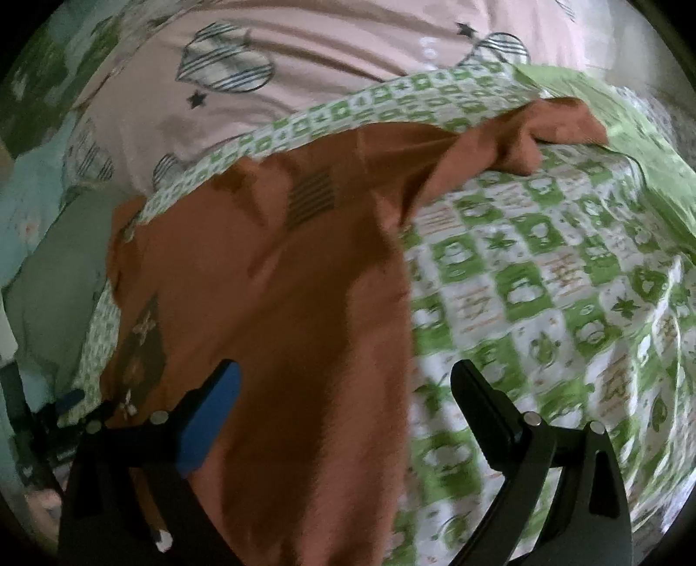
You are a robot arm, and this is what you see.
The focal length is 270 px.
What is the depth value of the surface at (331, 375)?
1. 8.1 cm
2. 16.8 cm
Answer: 2. 16.8 cm
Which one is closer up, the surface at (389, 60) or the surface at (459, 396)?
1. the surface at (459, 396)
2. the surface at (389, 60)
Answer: 1. the surface at (459, 396)
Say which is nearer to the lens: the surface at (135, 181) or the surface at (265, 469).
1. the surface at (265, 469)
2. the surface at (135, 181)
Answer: 1. the surface at (265, 469)
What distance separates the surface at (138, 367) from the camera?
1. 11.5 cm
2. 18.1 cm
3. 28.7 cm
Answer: 3. 28.7 cm
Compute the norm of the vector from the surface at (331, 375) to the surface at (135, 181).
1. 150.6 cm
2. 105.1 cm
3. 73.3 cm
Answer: 3. 73.3 cm
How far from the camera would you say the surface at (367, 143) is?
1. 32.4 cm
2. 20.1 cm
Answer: 1. 32.4 cm
